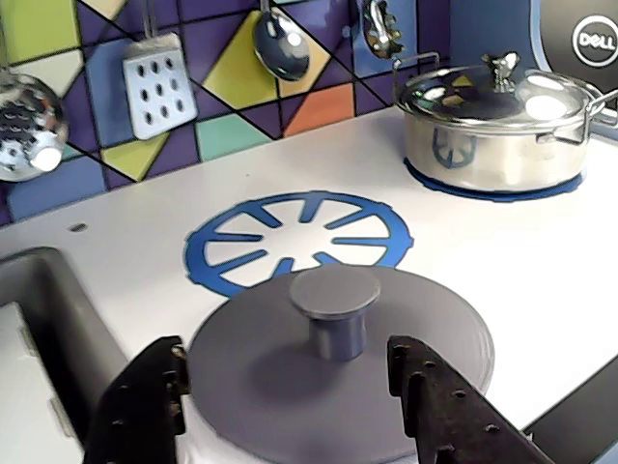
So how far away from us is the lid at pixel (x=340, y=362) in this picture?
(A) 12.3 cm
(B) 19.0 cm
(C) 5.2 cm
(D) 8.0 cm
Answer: (B) 19.0 cm
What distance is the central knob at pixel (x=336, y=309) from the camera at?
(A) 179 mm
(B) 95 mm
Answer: (A) 179 mm
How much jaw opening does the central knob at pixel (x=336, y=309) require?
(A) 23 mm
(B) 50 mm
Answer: (A) 23 mm
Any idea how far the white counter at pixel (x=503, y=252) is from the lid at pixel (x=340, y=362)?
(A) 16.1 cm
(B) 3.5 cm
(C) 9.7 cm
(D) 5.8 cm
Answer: (C) 9.7 cm
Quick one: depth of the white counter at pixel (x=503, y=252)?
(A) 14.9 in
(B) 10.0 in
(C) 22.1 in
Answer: (B) 10.0 in
